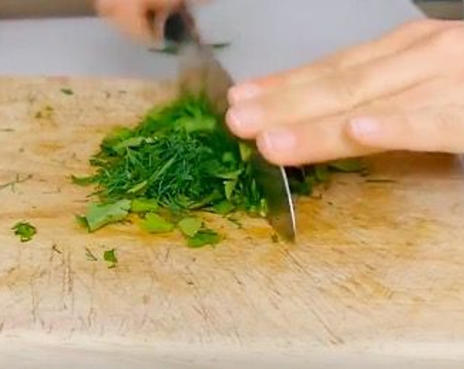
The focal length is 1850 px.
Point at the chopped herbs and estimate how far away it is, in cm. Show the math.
Location: (183, 174)
Edge pixels: (71, 179), (361, 167)
Span in the image = sqrt((361 - 71)^2 + (179 - 167)^2) = 290 px
True span: about 11.8 cm
Depth = focal length * true span / span in the image = 1850 * 11.8 / 290 = 75.3 cm
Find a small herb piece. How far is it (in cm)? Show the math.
Location: (105, 214)
Edge pixels: (81, 221), (130, 206)
Span in the image = sqrt((130 - 81)^2 + (221 - 206)^2) = 51 px
True span: about 2.0 cm
Depth = focal length * true span / span in the image = 1850 * 2.0 / 51 = 72.5 cm
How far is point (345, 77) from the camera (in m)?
0.745
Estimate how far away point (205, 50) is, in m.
0.800
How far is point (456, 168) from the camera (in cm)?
77.9
